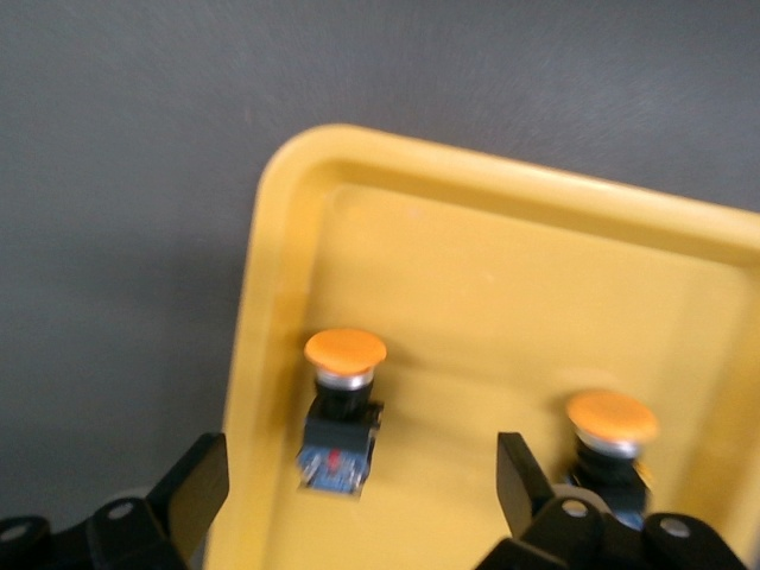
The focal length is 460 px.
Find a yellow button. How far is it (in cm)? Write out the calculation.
Location: (339, 350)
Opposite edges: (304, 352), (386, 352)
Size in pixels = 386 - 304 = 82 px
Real size: about 4.0 cm
Distance from the camera = focal length * real size / size in pixels = 460 * 4.0 / 82 = 22.4 cm
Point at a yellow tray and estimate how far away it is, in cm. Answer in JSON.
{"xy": [518, 285], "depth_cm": 23.5}
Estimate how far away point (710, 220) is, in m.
0.199
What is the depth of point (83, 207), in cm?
24.9
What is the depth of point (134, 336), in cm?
26.1
